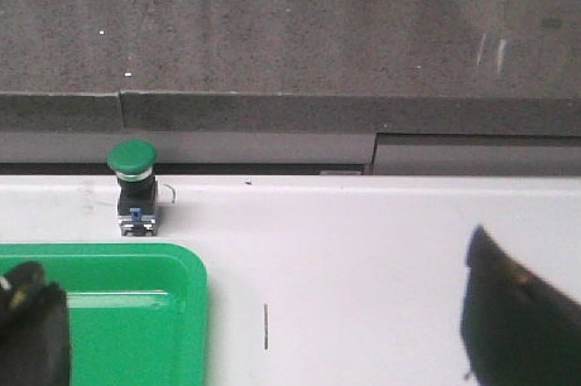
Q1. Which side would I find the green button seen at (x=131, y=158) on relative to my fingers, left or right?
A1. That's left.

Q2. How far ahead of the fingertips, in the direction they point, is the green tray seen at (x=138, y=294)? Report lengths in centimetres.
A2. About 29.8cm.

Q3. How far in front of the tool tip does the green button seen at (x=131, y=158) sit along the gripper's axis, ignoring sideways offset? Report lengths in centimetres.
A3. Around 35.1cm to go.

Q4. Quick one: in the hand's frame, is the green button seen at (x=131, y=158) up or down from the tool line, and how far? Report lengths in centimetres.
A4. Move the gripper 12.0cm down.

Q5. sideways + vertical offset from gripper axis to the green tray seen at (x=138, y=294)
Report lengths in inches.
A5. Move the gripper 3.4in to the left and 8.2in down.

